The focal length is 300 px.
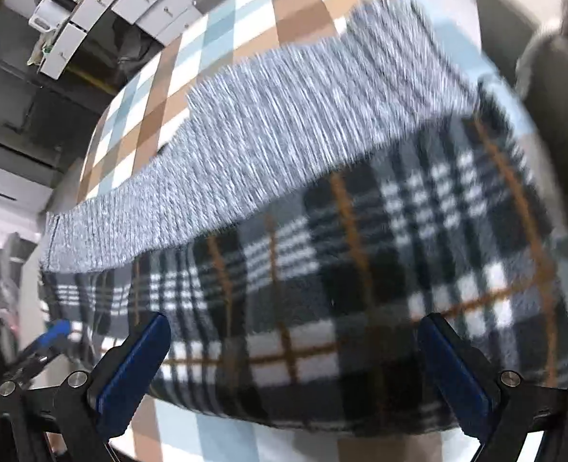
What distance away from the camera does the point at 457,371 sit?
0.236 feet

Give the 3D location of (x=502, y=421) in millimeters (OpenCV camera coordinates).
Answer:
(50, 45, 44)

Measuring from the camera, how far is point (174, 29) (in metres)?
1.132

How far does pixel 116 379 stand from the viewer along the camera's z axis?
0.068 meters

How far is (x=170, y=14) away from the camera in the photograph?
1049 mm

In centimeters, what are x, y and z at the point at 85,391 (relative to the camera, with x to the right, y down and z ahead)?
(-5.5, 4.4, 5.9)

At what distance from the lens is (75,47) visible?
1.021 m

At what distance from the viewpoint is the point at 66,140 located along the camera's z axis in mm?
1599

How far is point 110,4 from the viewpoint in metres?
0.891

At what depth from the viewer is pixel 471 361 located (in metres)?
0.070

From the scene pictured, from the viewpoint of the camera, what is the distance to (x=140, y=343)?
0.087 metres
